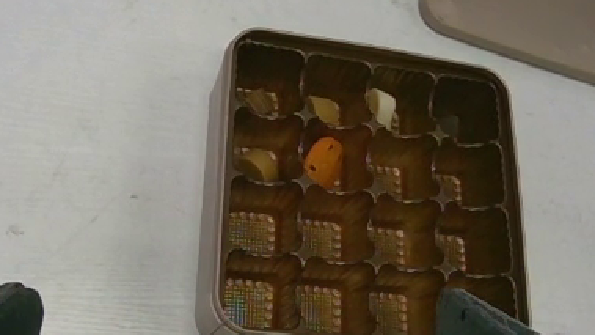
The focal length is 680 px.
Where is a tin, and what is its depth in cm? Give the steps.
Position in the image: (217, 219)
Endpoints: (205, 188), (519, 210)
Size in pixels = √((519 - 205)² + (210 - 188)²) = 315 px
True size ≈ 18.9 cm
Distance from the camera = focal length · true size / size in pixels = 680 · 18.9 / 315 = 40.8 cm
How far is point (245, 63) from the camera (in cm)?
41.3
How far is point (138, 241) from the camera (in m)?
0.404
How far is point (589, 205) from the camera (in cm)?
48.7
